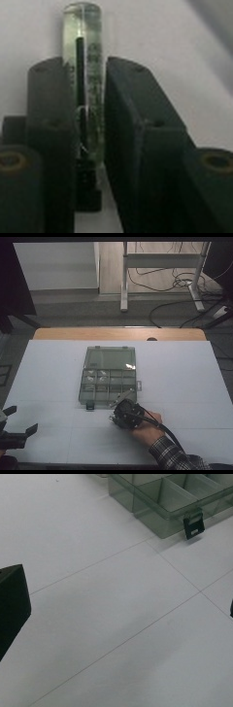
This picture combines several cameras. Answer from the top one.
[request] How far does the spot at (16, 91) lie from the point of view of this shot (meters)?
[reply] I'd say 0.112 m.
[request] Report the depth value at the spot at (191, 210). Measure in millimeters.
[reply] Somewhere near 68 mm.
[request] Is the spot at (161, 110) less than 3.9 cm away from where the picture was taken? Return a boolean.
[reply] false
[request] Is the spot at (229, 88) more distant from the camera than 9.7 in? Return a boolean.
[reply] false
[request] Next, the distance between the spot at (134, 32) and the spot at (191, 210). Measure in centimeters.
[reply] Best guess: 6.2 cm.
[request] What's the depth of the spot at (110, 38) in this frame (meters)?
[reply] It's about 0.112 m away.
